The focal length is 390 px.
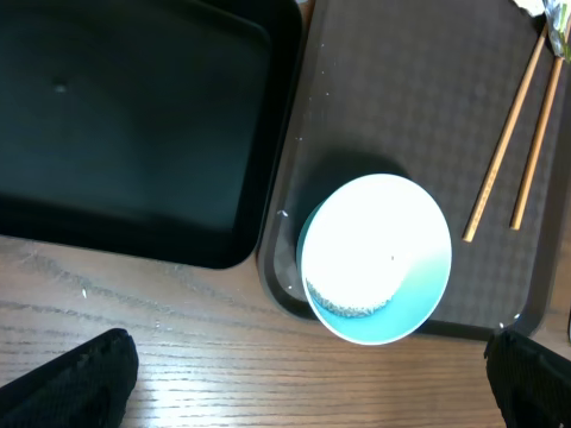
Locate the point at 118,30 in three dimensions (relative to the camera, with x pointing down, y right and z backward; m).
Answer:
(-0.118, -0.107, -0.254)

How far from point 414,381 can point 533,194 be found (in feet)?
0.71

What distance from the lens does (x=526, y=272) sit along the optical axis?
369 mm

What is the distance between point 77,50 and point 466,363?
39.9 cm

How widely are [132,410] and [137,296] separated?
0.08m

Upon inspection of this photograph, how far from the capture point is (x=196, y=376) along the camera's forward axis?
275mm

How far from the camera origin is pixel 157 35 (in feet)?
0.86

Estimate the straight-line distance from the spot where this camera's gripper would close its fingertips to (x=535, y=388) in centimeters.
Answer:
4.9

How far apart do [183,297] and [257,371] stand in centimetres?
7.9

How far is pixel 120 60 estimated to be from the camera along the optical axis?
0.837ft

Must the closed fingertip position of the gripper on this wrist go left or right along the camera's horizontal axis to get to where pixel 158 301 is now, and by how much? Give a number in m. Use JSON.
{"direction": "left", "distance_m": 0.090}

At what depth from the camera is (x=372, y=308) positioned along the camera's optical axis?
0.30 m

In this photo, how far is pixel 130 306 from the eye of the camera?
0.26m

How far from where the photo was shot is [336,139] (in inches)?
11.86

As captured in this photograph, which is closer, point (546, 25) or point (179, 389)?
point (179, 389)

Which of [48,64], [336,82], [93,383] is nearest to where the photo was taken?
[93,383]

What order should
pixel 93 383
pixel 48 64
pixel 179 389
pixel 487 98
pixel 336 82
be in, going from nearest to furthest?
1. pixel 93 383
2. pixel 48 64
3. pixel 179 389
4. pixel 336 82
5. pixel 487 98

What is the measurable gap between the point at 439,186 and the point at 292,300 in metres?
0.16

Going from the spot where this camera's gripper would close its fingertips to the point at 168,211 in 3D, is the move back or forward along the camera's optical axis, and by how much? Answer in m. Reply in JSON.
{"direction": "forward", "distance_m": 0.171}

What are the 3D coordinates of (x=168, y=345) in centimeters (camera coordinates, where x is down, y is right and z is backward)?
(9.0, -7.9, -26.9)

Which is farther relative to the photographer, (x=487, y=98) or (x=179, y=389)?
(x=487, y=98)

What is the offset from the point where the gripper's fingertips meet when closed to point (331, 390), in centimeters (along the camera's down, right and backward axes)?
(10.8, 3.2, -21.3)

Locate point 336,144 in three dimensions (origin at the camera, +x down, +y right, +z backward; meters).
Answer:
(-0.054, 0.040, -0.301)

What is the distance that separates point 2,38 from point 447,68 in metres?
0.33

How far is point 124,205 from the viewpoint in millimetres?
258

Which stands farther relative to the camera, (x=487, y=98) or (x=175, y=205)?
(x=487, y=98)

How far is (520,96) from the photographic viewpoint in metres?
0.36
